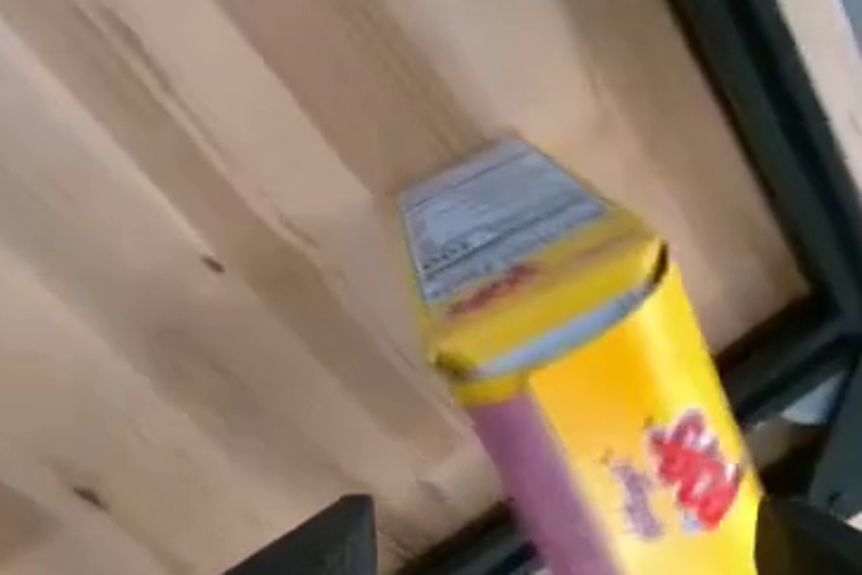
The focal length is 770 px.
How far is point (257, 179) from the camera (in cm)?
21.1
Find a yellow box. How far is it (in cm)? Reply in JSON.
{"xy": [563, 338], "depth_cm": 11.1}
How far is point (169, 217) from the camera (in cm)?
21.1
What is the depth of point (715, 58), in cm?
21.1
